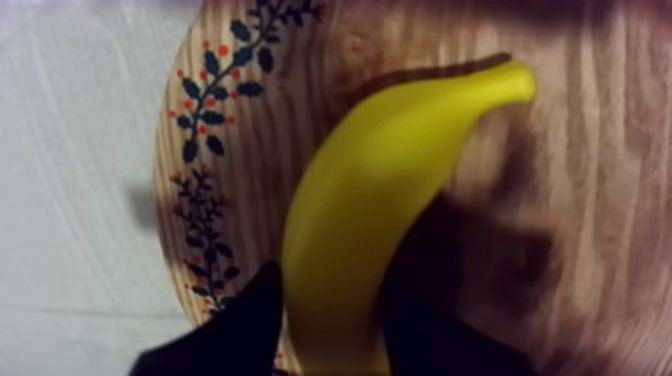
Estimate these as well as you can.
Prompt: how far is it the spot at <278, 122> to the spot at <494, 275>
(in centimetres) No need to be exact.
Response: about 9 centimetres

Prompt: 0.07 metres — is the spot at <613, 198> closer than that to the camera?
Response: nope

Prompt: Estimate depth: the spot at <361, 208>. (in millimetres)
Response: about 97 millimetres

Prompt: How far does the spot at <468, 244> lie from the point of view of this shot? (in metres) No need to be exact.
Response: about 0.13 metres

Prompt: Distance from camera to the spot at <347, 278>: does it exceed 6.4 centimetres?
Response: yep

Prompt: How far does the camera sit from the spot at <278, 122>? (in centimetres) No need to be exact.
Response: about 12 centimetres

